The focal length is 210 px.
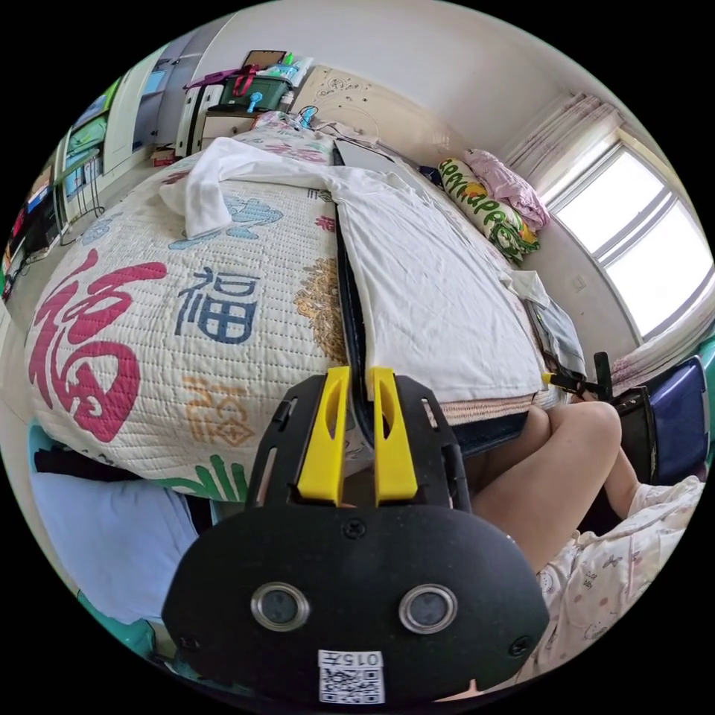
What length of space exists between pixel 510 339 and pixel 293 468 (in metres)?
0.518

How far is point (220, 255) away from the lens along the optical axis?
0.195 m

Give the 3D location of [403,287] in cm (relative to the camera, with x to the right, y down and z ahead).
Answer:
(6.2, -11.4, 29.1)

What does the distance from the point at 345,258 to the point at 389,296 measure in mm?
88

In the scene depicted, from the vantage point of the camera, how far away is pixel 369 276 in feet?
0.852

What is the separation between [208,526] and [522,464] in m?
0.571

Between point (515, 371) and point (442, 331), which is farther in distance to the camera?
point (515, 371)

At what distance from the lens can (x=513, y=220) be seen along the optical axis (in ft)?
3.398

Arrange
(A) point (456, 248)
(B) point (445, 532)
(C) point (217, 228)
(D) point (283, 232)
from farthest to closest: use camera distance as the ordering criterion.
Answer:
1. (A) point (456, 248)
2. (D) point (283, 232)
3. (C) point (217, 228)
4. (B) point (445, 532)

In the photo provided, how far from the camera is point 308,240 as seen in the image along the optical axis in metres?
0.279

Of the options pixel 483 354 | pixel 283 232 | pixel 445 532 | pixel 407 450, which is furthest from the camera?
pixel 483 354

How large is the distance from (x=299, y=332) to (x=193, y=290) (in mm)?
123

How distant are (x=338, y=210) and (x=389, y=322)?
26.4 cm

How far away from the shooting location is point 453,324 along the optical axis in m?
0.314

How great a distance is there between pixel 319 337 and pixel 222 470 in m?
0.192

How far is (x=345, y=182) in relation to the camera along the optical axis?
0.413 metres

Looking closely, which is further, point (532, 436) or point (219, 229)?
point (532, 436)

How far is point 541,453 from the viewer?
0.971ft

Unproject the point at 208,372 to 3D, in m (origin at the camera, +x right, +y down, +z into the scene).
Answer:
(-0.131, 0.007, 0.151)

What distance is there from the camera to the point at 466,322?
1.109 feet

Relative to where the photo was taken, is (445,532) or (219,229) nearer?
(445,532)

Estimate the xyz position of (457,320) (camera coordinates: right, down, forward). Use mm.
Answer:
(161, -74, 324)

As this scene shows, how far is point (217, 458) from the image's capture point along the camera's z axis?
0.179 m
